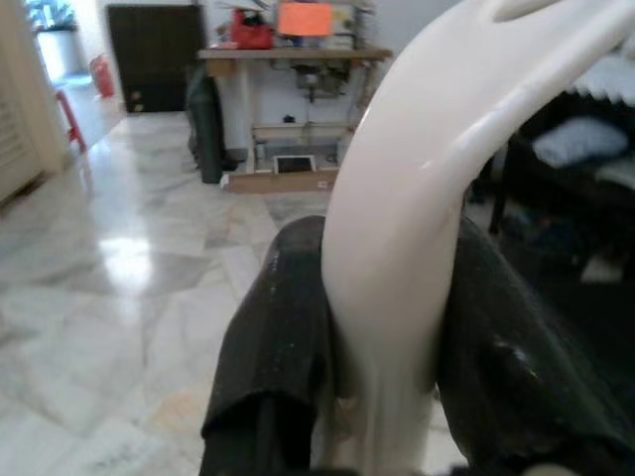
<question>depth from camera for point [33, 443]</question>
<answer>0.904 m</answer>
<question>Say whether point [149, 322] sits closer to the lens than point [543, 96] does. True or false?</question>
<answer>False</answer>
<question>Which is closer to the camera if you compare point [417, 457] and point [36, 383]?</question>
<answer>Point [417, 457]</answer>
<question>What's the camera's distance to point [152, 382]?</question>
<answer>1.050 m</answer>
<question>How far is point [416, 387] from me, looking through this camera?</question>
<answer>0.070 m</answer>
<question>Straight-line distance, point [33, 443] to point [149, 322]?</question>
<answer>0.414 m</answer>
